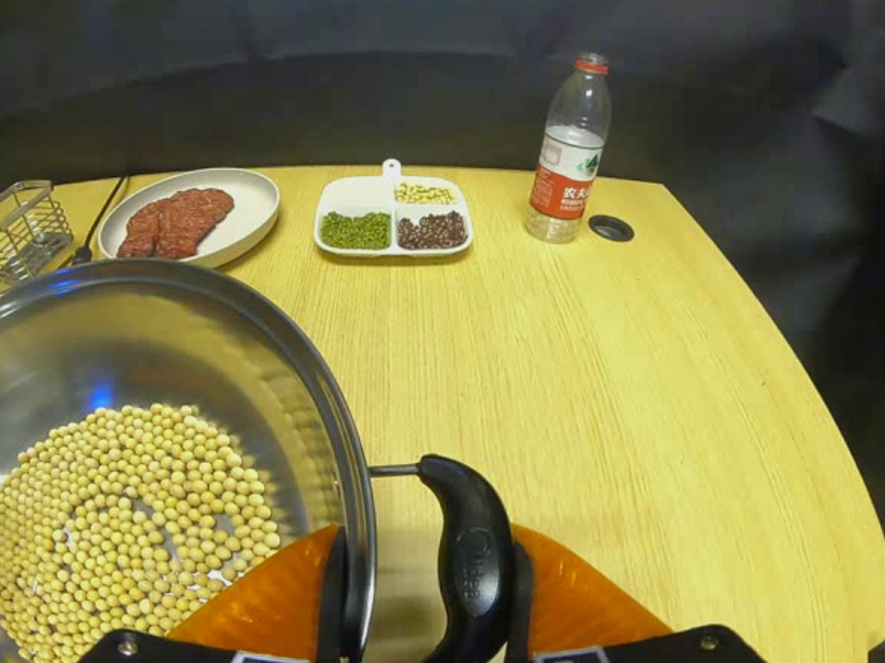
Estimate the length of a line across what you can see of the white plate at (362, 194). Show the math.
Real span ≈ 16.1 cm
Edges: (318, 208), (468, 208)
Span in pixels = 468 - 318 = 150 px
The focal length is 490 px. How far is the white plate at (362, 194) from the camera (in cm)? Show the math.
Depth = focal length * real span / span in pixels = 490 * 16.1 / 150 = 52.6 cm
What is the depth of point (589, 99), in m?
0.38
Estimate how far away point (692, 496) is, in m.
0.28
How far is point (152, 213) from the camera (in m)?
0.47
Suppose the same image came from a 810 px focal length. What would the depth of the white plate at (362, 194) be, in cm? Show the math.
Depth = focal length * real span / span in pixels = 810 * 16.1 / 150 = 86.9 cm
